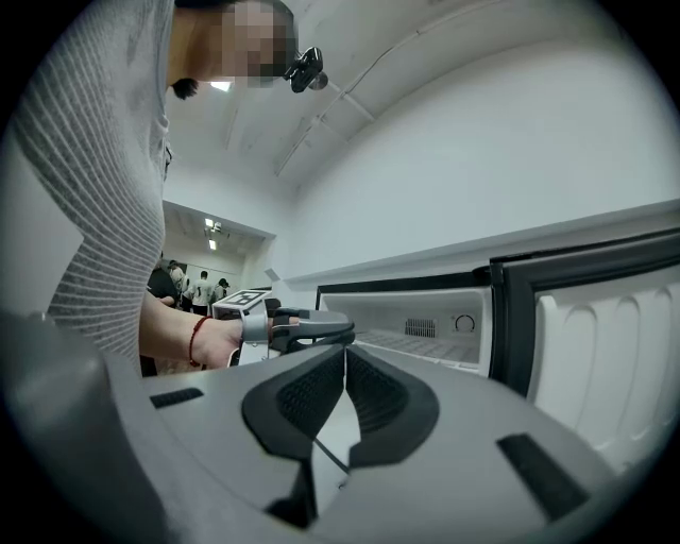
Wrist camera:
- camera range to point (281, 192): 2.5 m.
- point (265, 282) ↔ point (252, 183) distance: 2.1 m.
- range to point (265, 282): 3.5 m.
